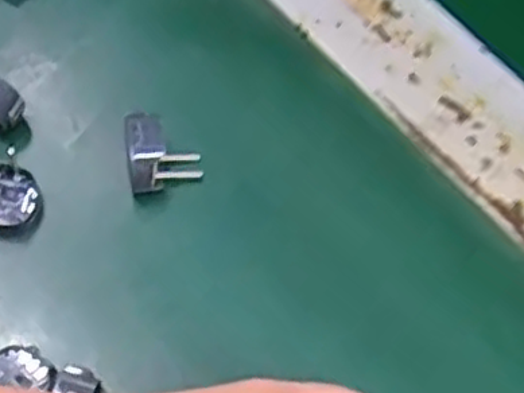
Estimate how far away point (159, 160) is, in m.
0.316
